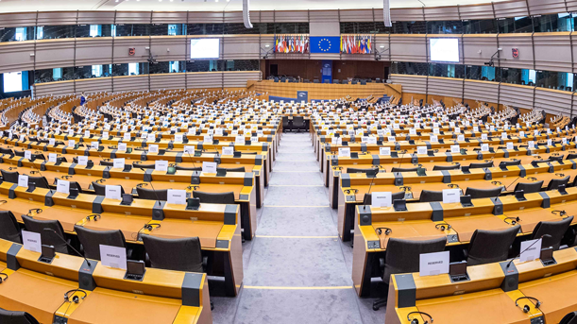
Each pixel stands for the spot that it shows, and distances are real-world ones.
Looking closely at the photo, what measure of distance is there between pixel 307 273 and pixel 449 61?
100ft

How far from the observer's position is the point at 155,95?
34515 millimetres

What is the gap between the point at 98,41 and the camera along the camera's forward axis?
116 ft

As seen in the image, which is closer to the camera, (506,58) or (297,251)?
(297,251)

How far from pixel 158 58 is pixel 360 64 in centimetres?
1940

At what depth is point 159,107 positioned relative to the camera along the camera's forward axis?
2853 cm

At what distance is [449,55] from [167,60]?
82.3 ft

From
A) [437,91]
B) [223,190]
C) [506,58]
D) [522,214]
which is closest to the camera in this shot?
[522,214]

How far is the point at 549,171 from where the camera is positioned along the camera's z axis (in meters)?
9.61

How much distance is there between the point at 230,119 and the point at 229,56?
20557mm

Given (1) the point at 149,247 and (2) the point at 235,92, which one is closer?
(1) the point at 149,247

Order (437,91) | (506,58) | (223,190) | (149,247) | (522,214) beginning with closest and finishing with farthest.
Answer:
(149,247), (522,214), (223,190), (506,58), (437,91)

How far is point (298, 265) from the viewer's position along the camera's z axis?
669cm

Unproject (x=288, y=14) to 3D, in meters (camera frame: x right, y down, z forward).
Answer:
(0.06, -13.79, 38.46)

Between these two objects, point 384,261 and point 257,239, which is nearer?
point 384,261

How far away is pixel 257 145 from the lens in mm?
12396

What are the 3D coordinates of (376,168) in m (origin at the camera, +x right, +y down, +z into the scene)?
(1.85, 0.14, 8.44)

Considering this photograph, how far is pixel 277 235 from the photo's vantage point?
7.89 metres

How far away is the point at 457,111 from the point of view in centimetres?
2679

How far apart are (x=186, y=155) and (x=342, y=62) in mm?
32991

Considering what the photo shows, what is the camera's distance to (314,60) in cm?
4181

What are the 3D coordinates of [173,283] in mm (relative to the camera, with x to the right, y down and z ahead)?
(-1146, 1221, 4045)

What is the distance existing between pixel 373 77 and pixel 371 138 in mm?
29094
